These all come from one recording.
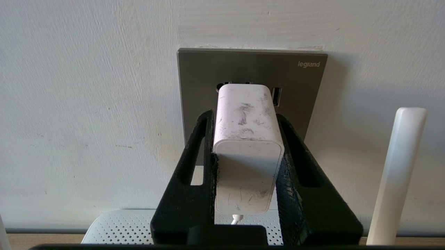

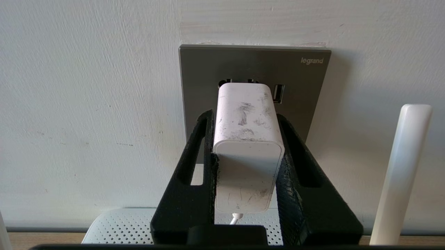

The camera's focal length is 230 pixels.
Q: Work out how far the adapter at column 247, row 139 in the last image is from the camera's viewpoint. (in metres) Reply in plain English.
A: The adapter at column 247, row 139 in the last image lies at roughly 0.094m from the camera.
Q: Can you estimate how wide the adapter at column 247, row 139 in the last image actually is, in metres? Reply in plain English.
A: The adapter at column 247, row 139 in the last image is roughly 0.030m across.
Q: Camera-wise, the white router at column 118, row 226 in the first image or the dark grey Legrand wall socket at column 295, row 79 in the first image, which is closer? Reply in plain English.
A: Of the white router at column 118, row 226 in the first image and the dark grey Legrand wall socket at column 295, row 79 in the first image, the camera is closer to the dark grey Legrand wall socket.
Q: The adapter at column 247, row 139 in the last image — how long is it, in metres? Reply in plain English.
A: Physically, the adapter at column 247, row 139 in the last image is about 0.071m in length.
